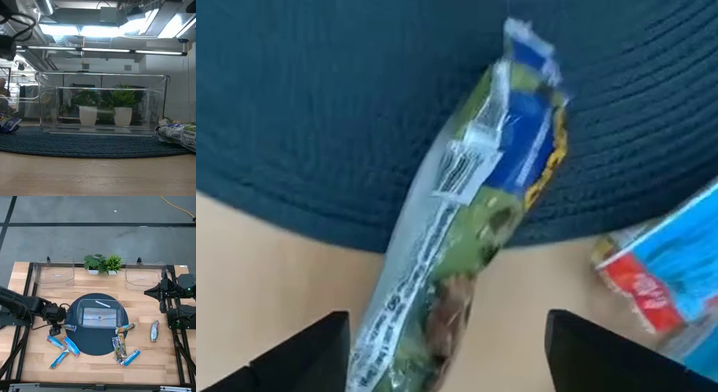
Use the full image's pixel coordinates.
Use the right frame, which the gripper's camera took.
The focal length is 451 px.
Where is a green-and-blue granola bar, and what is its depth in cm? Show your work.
Location: (461, 240)
Edges: (405, 206), (494, 254)
Span in pixels = √((494 − 405)² + (254 − 206)²) = 101 px
Actual span ≈ 3.0 cm
Depth = focal length × actual span / span in pixels = 451 × 3.0 / 101 = 13.4 cm
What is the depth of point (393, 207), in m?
0.15
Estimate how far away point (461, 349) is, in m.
0.16
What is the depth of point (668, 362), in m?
0.07
